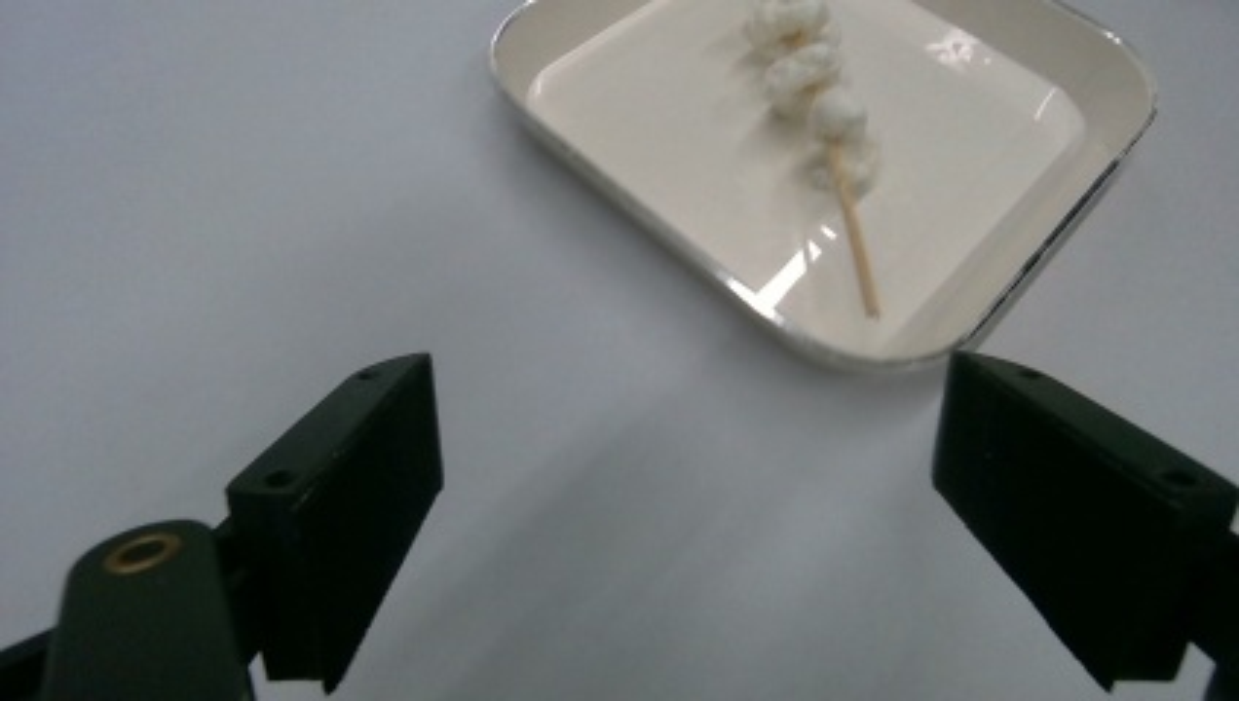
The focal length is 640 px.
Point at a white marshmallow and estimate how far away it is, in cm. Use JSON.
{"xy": [807, 71], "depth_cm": 19.3}
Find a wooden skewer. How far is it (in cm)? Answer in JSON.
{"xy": [840, 179], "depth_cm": 18.0}
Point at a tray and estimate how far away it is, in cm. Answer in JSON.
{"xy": [1009, 94], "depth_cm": 19.8}
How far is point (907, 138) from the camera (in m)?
0.19
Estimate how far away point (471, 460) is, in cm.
14.2
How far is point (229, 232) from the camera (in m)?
0.17
